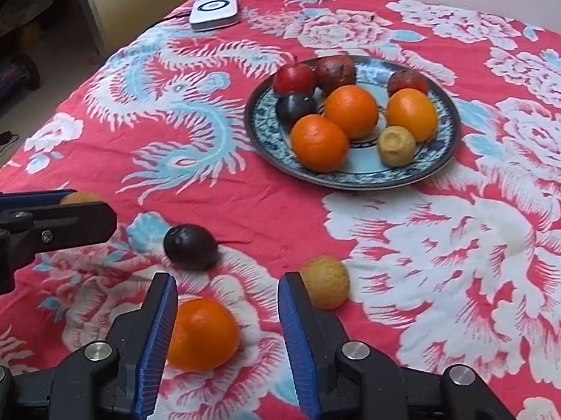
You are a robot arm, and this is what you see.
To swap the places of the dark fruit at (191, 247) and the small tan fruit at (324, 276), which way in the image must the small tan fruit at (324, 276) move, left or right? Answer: left
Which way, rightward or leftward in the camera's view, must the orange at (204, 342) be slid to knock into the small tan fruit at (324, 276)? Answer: rightward
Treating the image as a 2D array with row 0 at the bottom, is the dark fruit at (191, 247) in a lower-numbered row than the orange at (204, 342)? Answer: no
